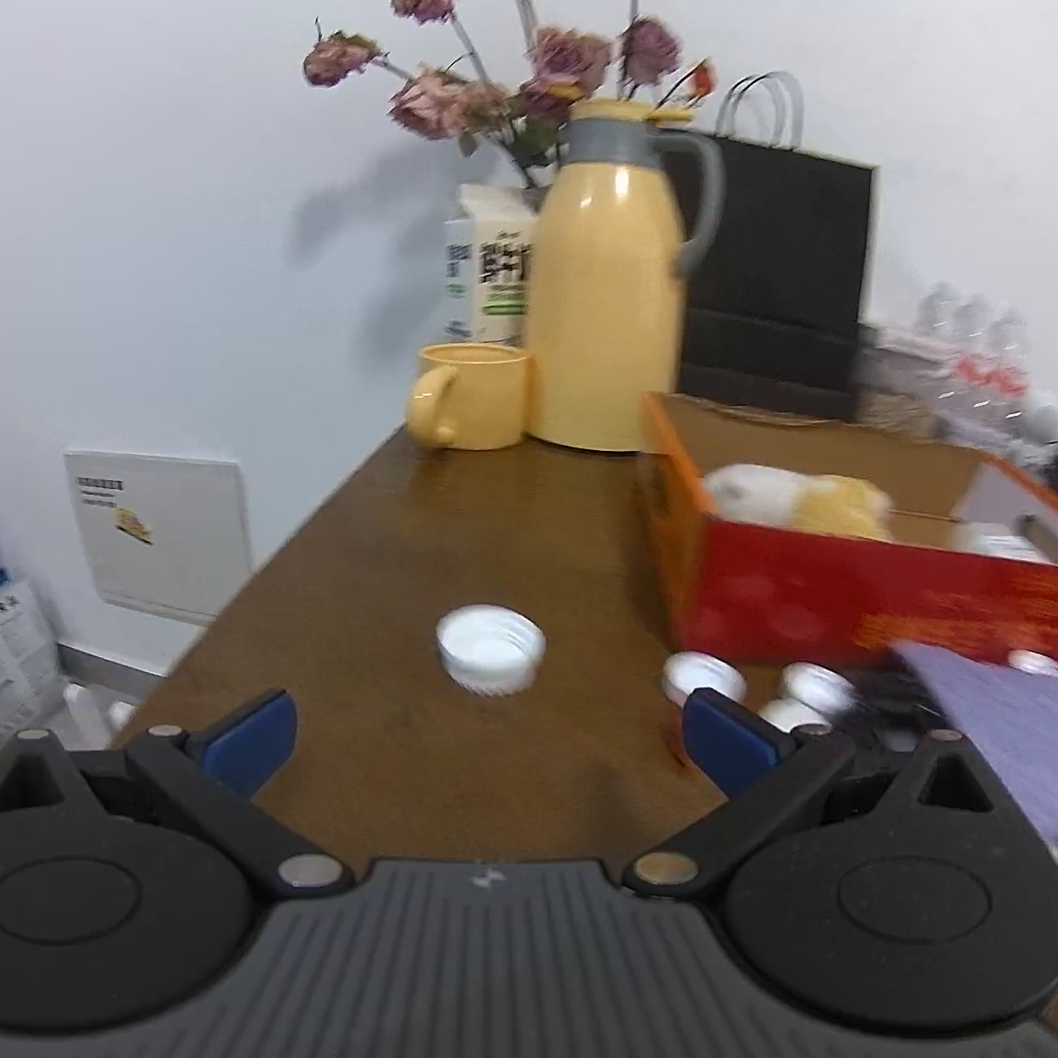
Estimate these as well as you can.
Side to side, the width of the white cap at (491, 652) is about 4cm.
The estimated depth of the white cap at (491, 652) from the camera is 24cm.
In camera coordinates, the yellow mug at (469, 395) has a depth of 48cm.
